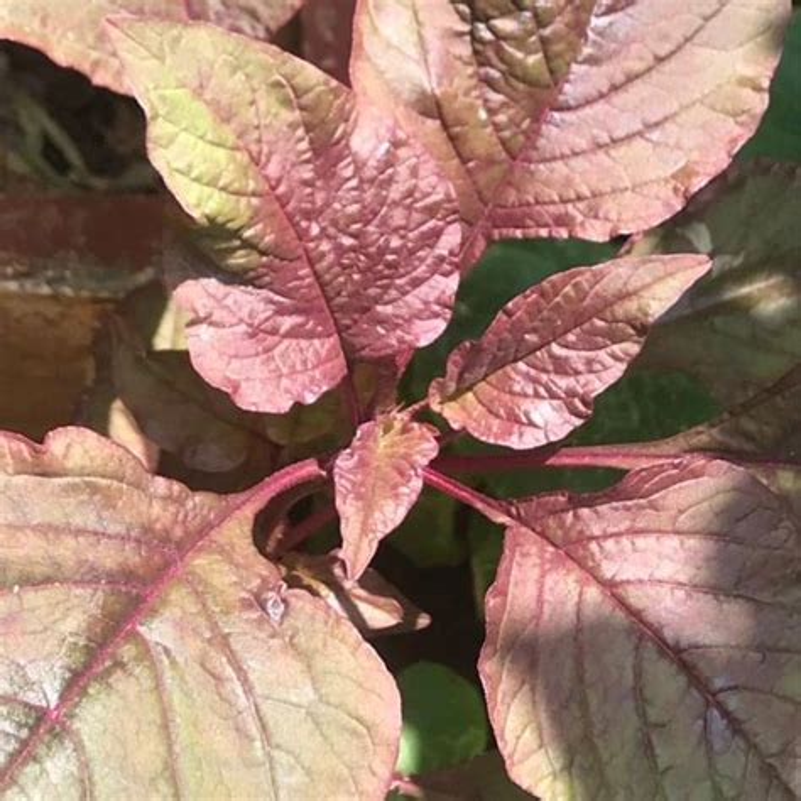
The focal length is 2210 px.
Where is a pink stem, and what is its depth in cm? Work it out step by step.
Pixel: (467, 495)
Opposite edges: (423, 470), (509, 519)
Size in the image = √((509 − 423)² + (519 − 470)²) = 99 px
Actual size ≈ 2.2 cm
Depth = focal length × actual size ÷ size in the image = 2210 × 2.2 ÷ 99 = 49.1 cm
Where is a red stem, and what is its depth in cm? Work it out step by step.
Pixel: (582, 460)
Opposite edges: (433, 463), (781, 463)
Size in the image = 781 − 433 = 348 px
Actual size ≈ 8.0 cm
Depth = focal length × actual size ÷ size in the image = 2210 × 8.0 ÷ 348 = 50.8 cm
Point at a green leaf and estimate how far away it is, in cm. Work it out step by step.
Pixel: (440, 719)
Opposite edges: (435, 663), (441, 766)
Size in the image = √((441 − 435)² + (766 − 663)²) = 103 px
Actual size ≈ 2.6 cm
Depth = focal length × actual size ÷ size in the image = 2210 × 2.6 ÷ 103 = 55.8 cm
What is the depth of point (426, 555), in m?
0.590
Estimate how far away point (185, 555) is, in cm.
45.5
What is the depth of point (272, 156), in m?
0.442
